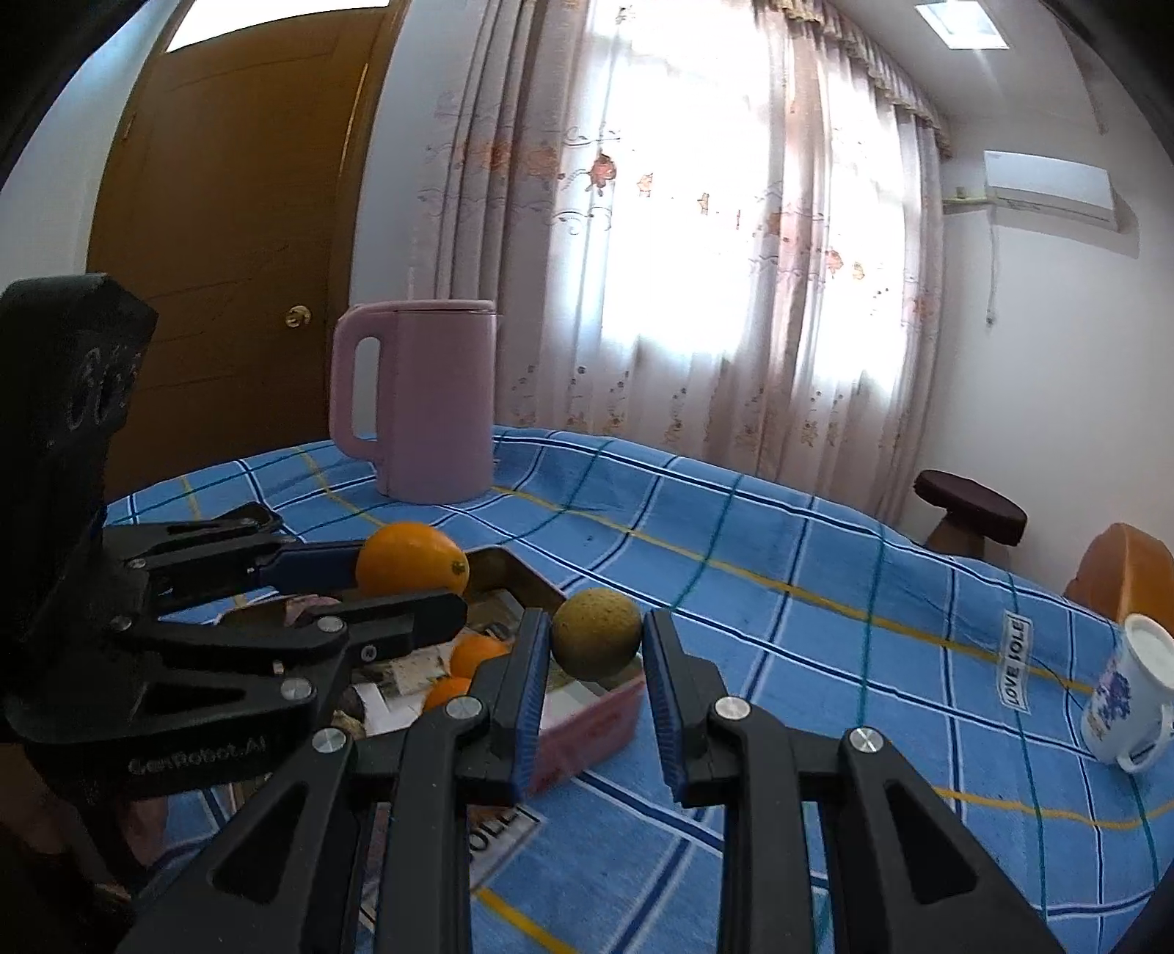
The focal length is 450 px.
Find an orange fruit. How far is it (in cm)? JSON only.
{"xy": [401, 558], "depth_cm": 13.3}
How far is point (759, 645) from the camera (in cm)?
29.0
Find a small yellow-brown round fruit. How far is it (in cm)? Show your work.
Position in the image: (596, 624)
Endpoints: (595, 588), (595, 679)
Size in the image = 679 - 588 = 91 px
Physical size ≈ 2.5 cm
Depth = focal length × physical size / size in the image = 450 × 2.5 / 91 = 12.4 cm
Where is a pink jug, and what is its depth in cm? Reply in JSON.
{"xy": [430, 452], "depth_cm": 44.3}
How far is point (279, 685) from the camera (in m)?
0.07
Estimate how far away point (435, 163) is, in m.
0.74
